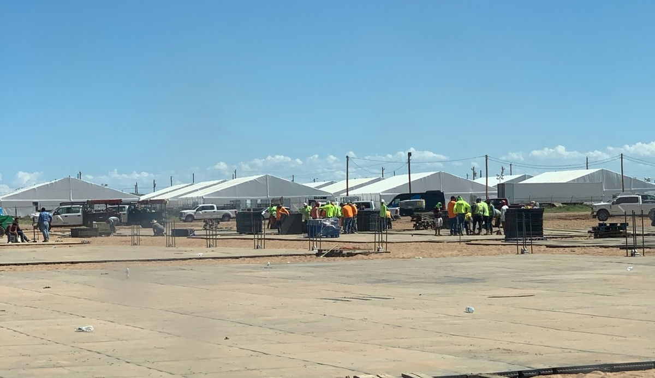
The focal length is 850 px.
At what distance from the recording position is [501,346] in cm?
966

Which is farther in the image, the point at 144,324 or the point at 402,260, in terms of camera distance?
the point at 402,260

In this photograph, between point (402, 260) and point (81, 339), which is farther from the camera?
point (402, 260)

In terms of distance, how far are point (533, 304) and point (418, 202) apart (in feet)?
179

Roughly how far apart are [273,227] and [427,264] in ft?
84.6

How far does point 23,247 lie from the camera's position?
33125 millimetres

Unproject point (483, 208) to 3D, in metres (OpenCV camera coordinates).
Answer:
(6.82, 0.83, 37.09)

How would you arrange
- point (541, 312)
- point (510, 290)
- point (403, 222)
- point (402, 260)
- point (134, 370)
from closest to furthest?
1. point (134, 370)
2. point (541, 312)
3. point (510, 290)
4. point (402, 260)
5. point (403, 222)

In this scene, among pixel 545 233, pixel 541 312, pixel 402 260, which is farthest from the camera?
pixel 545 233

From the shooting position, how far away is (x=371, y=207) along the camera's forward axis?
6550cm

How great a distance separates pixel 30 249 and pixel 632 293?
23.7 metres

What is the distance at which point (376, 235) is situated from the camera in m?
38.8

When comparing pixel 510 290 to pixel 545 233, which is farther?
pixel 545 233

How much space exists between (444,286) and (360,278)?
7.93 ft

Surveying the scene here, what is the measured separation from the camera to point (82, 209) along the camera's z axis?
58.6 meters

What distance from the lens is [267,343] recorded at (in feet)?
32.7

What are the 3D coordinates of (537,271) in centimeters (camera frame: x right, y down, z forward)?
(471, 185, 1908)

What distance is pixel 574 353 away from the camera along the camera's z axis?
909 centimetres

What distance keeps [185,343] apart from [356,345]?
201cm

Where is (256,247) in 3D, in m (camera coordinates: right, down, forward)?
(-2.53, 2.08, 30.22)

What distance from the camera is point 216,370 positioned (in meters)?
8.39

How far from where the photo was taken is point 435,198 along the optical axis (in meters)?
68.2

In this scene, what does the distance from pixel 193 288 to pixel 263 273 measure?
3560mm
